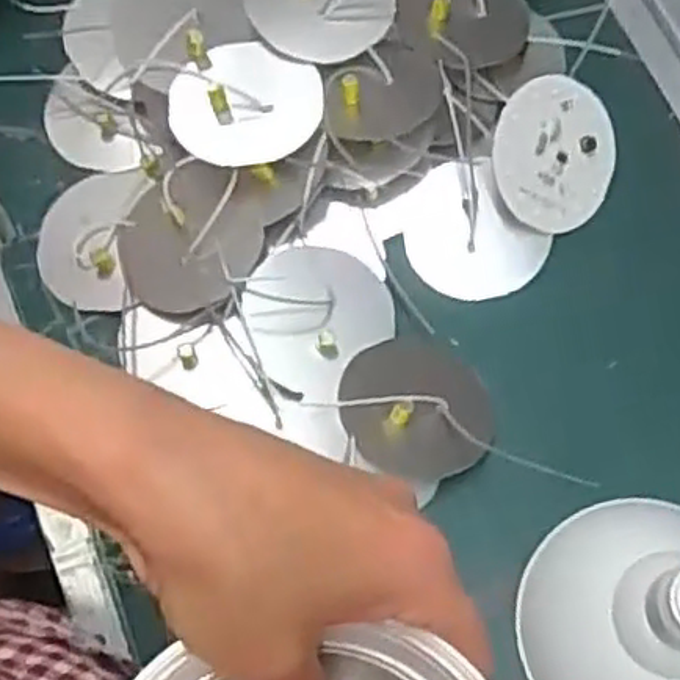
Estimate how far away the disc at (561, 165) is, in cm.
48.7
